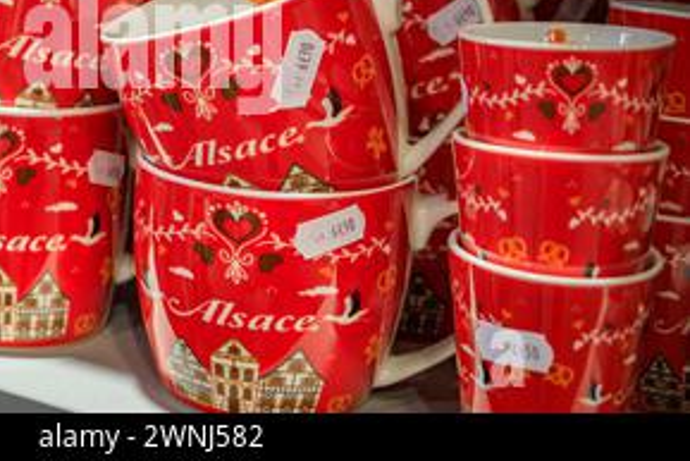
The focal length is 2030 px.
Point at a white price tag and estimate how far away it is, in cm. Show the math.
Position in the image: (299, 70)
Edges: (285, 106), (311, 32)
Span in pixels = √((311 - 285)² + (106 - 32)²) = 78 px
Real span ≈ 2.7 cm
Depth = focal length · real span / span in pixels = 2030 · 2.7 / 78 = 70.3 cm
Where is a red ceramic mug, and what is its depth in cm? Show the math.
Position in the image: (275, 75)
Edges: (122, 84), (485, 13)
Span in pixels = √((485 - 122)² + (84 - 13)²) = 370 px
Real span ≈ 12.8 cm
Depth = focal length · real span / span in pixels = 2030 · 12.8 / 370 = 70.2 cm
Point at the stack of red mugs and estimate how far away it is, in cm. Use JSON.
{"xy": [280, 180], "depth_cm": 70.5}
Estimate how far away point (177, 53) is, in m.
0.701
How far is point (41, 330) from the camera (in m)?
0.781
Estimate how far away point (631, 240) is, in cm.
67.6
